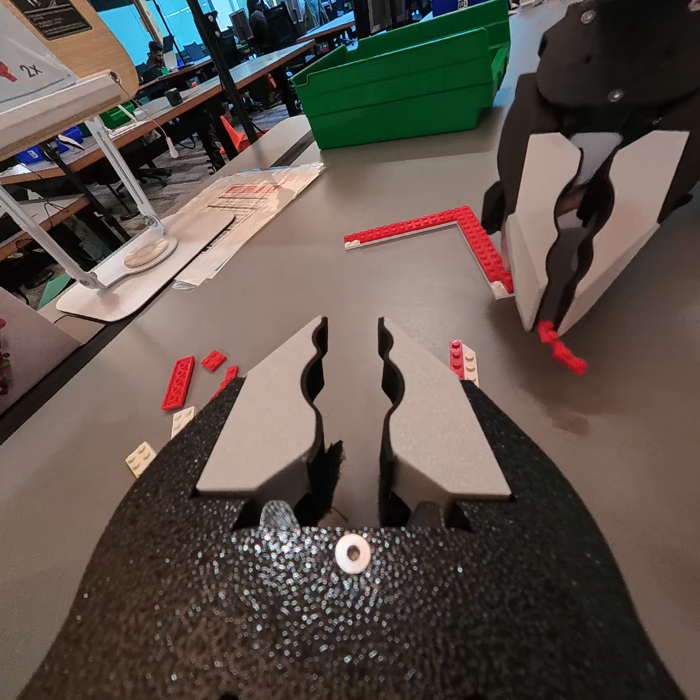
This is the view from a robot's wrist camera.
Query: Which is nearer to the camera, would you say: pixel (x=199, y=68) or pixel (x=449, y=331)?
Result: Pixel (x=449, y=331).
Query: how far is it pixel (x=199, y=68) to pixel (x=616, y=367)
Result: ~578.0 cm.
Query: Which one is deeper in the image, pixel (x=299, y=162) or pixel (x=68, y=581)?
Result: Pixel (x=299, y=162).
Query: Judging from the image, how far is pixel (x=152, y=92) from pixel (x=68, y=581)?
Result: ~652.7 cm.
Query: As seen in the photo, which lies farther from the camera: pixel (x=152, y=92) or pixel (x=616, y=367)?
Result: Pixel (x=152, y=92).
